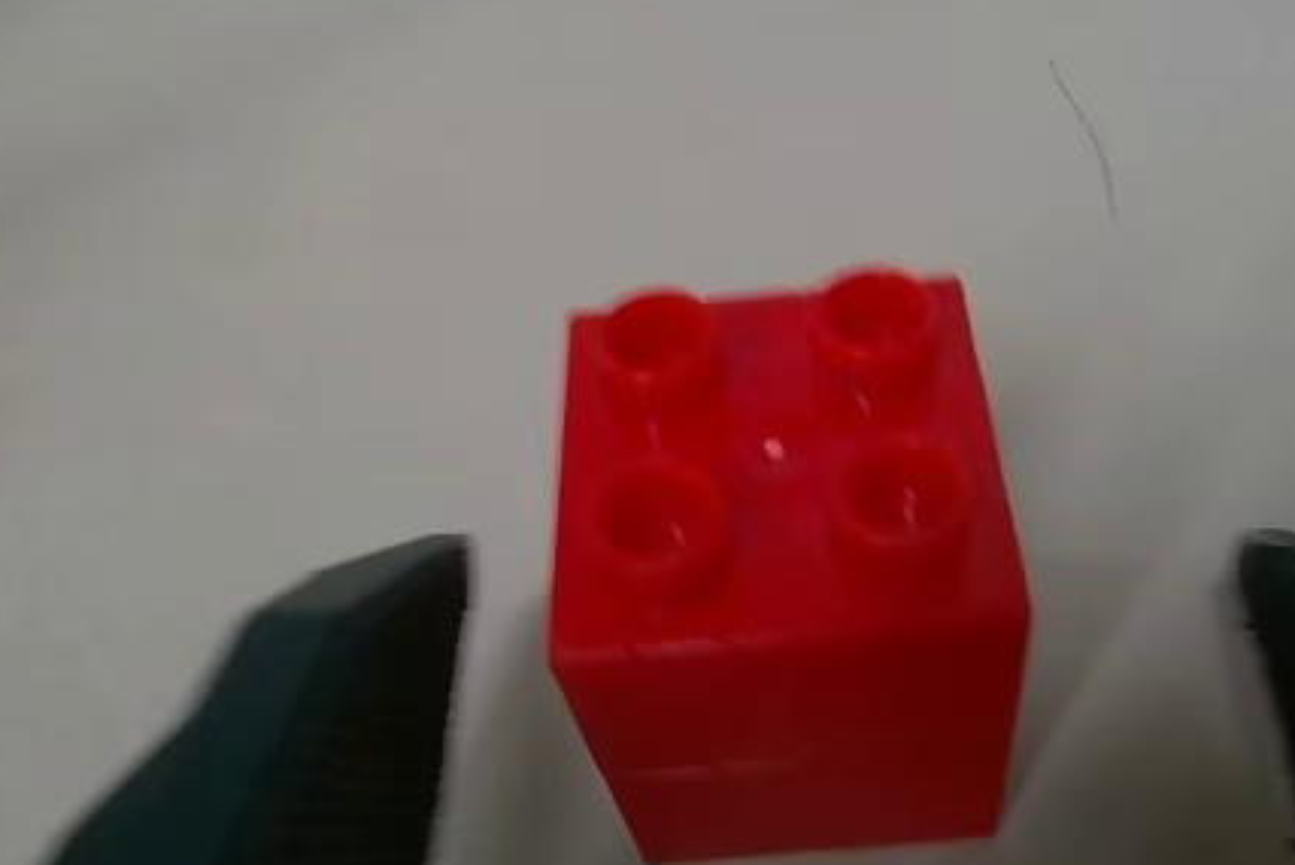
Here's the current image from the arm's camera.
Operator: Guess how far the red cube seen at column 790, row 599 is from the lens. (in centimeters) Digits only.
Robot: 7.4
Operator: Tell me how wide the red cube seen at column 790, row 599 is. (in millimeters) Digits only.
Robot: 29
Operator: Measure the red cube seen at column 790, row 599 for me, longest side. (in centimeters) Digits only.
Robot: 4.2
